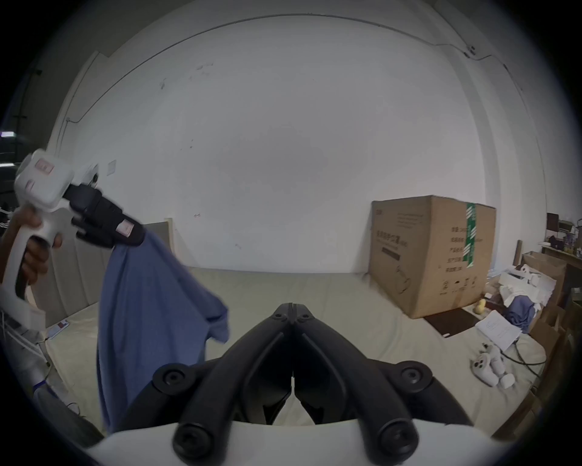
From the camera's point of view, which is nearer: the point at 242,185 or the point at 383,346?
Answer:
The point at 383,346.
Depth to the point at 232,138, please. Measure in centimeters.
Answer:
108.2 centimetres.
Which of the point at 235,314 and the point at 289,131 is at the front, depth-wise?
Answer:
The point at 235,314.
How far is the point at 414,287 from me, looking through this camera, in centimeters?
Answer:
56.4 centimetres.
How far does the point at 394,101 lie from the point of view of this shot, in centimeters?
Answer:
93.9 centimetres.
